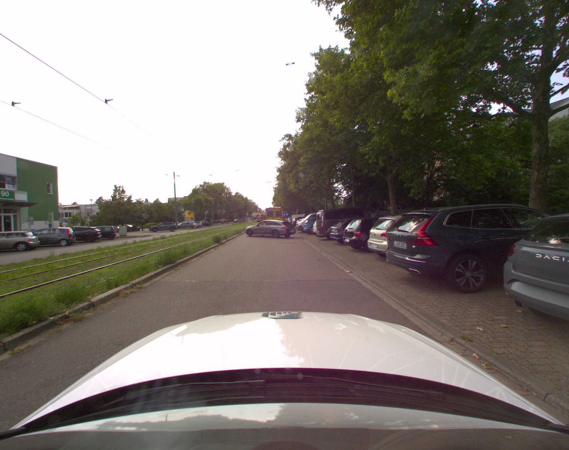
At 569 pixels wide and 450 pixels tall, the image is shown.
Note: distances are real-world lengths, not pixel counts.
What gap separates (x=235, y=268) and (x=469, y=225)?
19.5 feet

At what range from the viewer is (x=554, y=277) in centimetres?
287

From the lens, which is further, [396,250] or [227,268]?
[227,268]

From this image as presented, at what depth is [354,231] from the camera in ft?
34.0

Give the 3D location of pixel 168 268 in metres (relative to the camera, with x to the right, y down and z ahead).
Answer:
(-3.54, 1.31, 7.45)

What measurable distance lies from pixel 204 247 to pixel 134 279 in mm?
6082

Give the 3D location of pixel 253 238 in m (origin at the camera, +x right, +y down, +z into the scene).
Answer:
(-2.43, 1.00, 19.13)

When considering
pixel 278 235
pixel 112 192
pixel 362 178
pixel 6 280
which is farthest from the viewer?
pixel 112 192

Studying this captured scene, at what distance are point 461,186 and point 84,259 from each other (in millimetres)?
30621

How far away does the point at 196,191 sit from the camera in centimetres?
5774

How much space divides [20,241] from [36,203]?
15.0 meters

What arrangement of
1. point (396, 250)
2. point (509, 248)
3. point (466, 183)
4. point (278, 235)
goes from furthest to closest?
point (466, 183) > point (278, 235) > point (396, 250) > point (509, 248)

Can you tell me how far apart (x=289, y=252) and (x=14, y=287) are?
868 centimetres

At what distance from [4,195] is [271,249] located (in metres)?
32.5

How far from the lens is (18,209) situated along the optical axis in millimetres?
27265

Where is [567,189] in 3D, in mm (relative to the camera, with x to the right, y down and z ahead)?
(25824, -3199, 23027)

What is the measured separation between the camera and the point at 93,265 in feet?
28.5

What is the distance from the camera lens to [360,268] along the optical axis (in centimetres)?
730

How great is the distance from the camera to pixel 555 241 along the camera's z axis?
9.50 ft

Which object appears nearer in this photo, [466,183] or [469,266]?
[469,266]

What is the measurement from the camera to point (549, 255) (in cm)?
290

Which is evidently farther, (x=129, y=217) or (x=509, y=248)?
(x=129, y=217)

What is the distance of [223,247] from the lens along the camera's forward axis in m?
13.3
